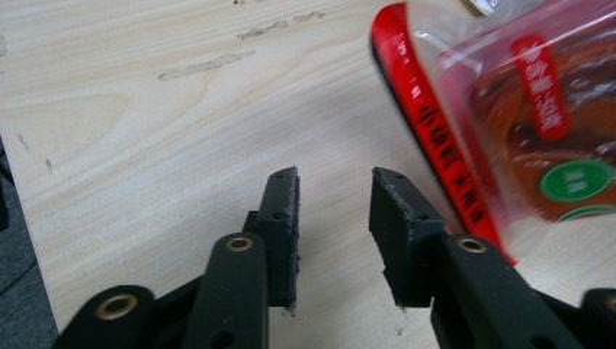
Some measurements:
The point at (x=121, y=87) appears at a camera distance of 14.4 cm.
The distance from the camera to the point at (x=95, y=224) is 12.0 cm.
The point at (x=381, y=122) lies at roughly 15.7 cm from the camera.
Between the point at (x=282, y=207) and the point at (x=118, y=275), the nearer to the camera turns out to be the point at (x=282, y=207).
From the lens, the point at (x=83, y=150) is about 13.0 cm away.
